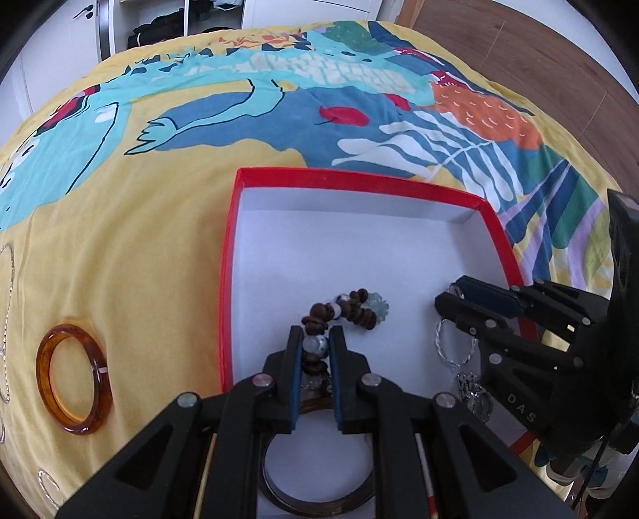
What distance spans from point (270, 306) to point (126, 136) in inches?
10.21

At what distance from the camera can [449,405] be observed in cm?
6.1

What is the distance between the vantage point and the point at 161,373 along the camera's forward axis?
105mm

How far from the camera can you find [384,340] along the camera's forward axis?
5.46 inches

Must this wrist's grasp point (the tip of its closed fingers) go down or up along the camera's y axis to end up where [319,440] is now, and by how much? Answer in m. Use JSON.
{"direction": "down", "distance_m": 0.056}

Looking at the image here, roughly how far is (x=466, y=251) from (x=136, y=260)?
0.25 metres

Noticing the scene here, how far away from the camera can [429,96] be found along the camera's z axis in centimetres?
36.7

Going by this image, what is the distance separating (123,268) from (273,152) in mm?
149

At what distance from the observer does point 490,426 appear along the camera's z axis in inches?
4.67

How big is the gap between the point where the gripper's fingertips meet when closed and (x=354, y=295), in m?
0.03

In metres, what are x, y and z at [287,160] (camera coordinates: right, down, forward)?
(-0.023, -0.088, 0.184)

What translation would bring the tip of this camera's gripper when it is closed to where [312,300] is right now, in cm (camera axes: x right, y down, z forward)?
(-0.2, -1.7, 0.9)

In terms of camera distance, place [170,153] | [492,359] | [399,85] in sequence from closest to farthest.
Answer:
[492,359] < [170,153] < [399,85]

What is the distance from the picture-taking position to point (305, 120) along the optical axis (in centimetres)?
23.1

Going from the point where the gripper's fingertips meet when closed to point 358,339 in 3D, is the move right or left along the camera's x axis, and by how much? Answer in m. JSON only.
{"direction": "right", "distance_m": 0.024}

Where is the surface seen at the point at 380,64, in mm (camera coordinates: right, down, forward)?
(159, -505, 435)

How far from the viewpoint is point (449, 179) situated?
0.21 meters

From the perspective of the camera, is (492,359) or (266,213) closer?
(492,359)

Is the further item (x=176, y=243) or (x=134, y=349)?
(x=176, y=243)

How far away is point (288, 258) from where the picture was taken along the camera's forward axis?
0.15 metres

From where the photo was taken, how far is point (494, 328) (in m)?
0.11

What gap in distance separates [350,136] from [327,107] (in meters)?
0.07

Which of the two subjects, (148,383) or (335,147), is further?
(335,147)

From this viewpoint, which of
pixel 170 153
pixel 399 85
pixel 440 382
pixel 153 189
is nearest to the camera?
pixel 440 382

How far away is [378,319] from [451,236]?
110 millimetres

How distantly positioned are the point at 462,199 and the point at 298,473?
0.737 ft

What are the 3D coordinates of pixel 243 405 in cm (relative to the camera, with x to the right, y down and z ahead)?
(-2.2, 4.2, 6.5)
